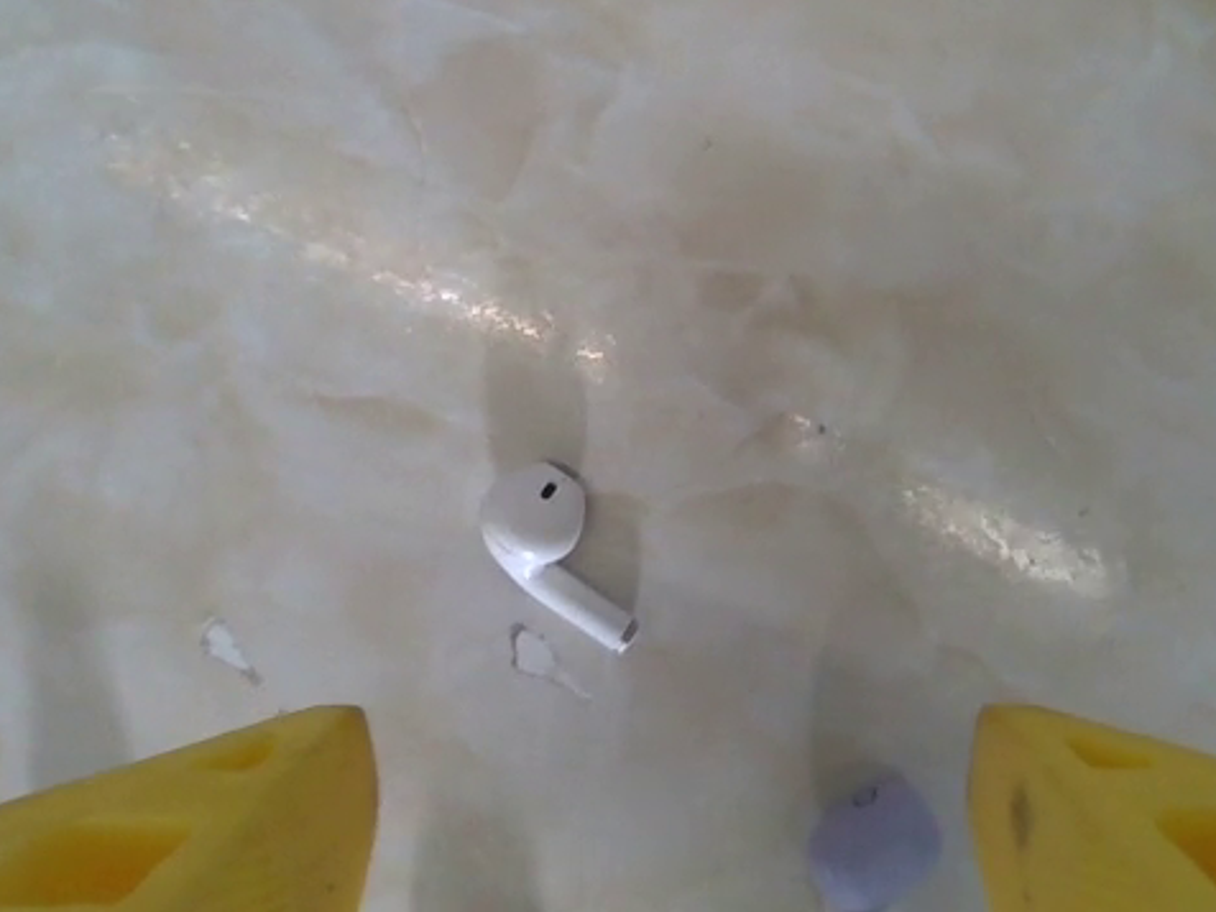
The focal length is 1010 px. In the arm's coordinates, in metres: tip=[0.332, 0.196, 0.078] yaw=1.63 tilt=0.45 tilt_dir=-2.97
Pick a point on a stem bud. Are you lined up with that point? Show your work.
Stem bud: pixel (547, 545)
Going straight down, the gripper lands at: (692, 591)
Error right in the picture ≈ -0.021 m
Error up in the picture ≈ 0.009 m
Picture right, in the arm's axes = (cos(yaw), sin(yaw)) = (cos(1.63), sin(1.63)) = (-0.059, 0.998)
Picture up, in the arm's axes = (-sin(yaw), cos(yaw)) = (-0.998, -0.059)
Move = error right × picture right + error up × picture up = -0.021 × (-0.059, 0.998) + 0.009 × (-0.998, -0.059) = (-0.008, -0.021) m
New position = tip + move = (0.332, 0.196) + (-0.008, -0.021) = (0.324, 0.175) m
Length of the move = √((-0.008)² + (-0.021)²) = 0.022 m
Lined up (within 0.02 m)? 0.022 ≥ 0.02, so no
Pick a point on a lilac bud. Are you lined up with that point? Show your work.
Lilac bud: pixel (874, 857)
Going straight down, the gripper lands at: (692, 591)
Error right in the picture ≈ 0.028 m
Error up in the picture ≈ -0.039 m
Picture right, in the arm's axes = (cos(yaw), sin(yaw)) = (cos(1.63), sin(1.63)) = (-0.059, 0.998)
Picture up, in the arm's axes = (-sin(yaw), cos(yaw)) = (-0.998, -0.059)
Move = error right × picture right + error up × picture up = 0.028 × (-0.059, 0.998) + (-0.039) × (-0.998, -0.059) = (0.037, 0.030) m
New position = tip + move = (0.332, 0.196) + (0.037, 0.030) = (0.369, 0.226) m
Length of the move = √(0.037² + 0.030²) = 0.048 m
Lined up (within 0.02 m)? 0.048 ≥ 0.02, so no
